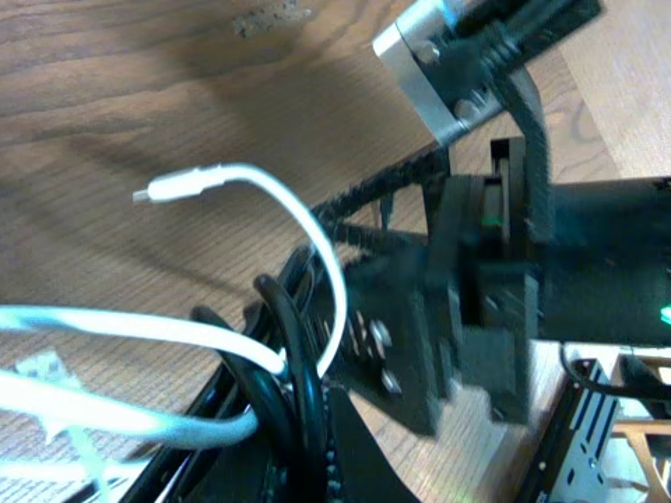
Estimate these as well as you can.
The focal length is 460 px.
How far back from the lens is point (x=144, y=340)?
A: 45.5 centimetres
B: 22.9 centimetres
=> B: 22.9 centimetres
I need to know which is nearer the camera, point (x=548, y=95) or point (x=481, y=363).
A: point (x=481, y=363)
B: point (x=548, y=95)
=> A: point (x=481, y=363)
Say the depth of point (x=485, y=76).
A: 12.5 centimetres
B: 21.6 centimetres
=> A: 12.5 centimetres
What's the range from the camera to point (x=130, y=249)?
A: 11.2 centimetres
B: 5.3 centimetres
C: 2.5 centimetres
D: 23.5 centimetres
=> D: 23.5 centimetres
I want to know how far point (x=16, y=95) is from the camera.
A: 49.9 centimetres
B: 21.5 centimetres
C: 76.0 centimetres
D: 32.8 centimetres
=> B: 21.5 centimetres
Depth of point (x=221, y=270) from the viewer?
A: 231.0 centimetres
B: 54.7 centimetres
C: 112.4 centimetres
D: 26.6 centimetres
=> D: 26.6 centimetres
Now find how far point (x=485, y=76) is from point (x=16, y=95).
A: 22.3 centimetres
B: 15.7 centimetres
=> A: 22.3 centimetres
